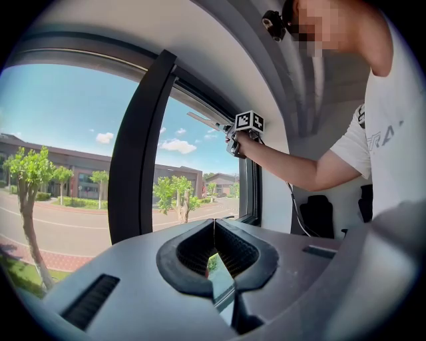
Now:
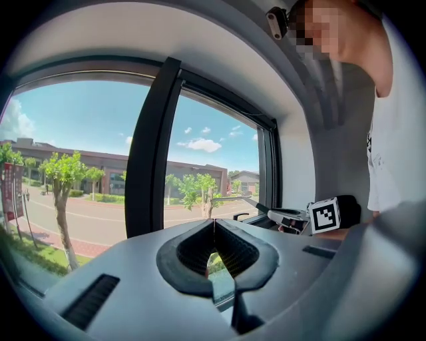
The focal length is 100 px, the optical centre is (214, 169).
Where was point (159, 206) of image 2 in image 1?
[148, 208]
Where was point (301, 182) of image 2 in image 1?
[278, 183]
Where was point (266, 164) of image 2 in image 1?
[247, 167]
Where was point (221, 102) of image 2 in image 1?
[209, 105]
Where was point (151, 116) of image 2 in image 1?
[141, 111]
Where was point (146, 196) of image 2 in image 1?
[134, 200]
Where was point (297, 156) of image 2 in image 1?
hidden
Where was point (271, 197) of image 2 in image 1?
[252, 199]
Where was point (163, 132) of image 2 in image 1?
[152, 129]
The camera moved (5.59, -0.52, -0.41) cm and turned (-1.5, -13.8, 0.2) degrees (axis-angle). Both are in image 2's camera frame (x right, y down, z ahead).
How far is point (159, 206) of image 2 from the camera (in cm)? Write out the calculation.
In image 1: (148, 208)
Lens distortion: too large to triangulate
Depth ≈ 30.4 cm
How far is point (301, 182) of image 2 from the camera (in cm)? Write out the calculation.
In image 1: (278, 183)
Lens distortion: too large to triangulate
Depth ≈ 60.6 cm
